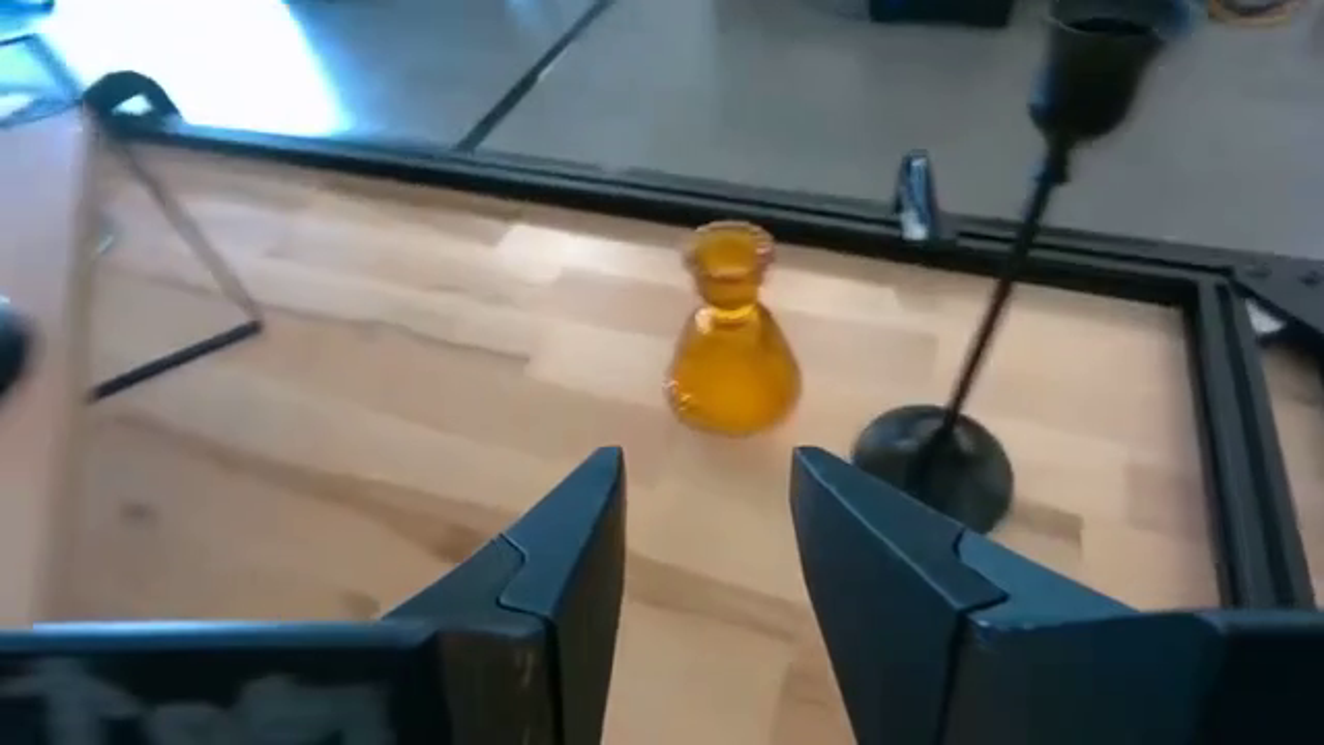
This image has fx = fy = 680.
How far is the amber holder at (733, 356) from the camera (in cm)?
32.6
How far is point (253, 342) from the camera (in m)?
0.422
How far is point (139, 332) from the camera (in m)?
0.444
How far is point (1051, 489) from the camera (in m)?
0.293
